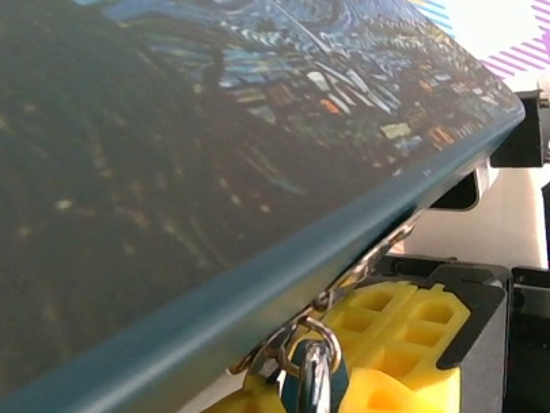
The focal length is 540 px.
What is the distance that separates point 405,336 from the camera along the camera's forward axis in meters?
0.137

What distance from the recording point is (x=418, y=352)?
4.96 inches

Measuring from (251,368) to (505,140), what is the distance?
0.118 metres

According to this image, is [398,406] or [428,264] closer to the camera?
[398,406]

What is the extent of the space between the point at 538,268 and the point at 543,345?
26 millimetres

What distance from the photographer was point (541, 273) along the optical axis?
16.7 centimetres

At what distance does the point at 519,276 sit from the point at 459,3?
0.538 meters

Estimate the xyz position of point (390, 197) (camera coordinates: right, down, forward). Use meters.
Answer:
(0.019, -0.001, 0.088)

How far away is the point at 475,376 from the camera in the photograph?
12.7 cm

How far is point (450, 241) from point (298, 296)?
0.422ft

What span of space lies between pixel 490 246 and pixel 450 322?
59mm

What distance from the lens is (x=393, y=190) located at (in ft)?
0.293

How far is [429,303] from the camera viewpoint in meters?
0.146

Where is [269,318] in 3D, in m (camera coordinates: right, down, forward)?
(-0.001, 0.014, 0.069)

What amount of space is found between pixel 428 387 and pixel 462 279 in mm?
51

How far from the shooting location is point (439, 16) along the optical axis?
0.629 metres

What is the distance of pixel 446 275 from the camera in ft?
0.525

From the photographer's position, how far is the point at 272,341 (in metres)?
0.086

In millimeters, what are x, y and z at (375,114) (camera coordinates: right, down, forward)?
(19, -18, 101)
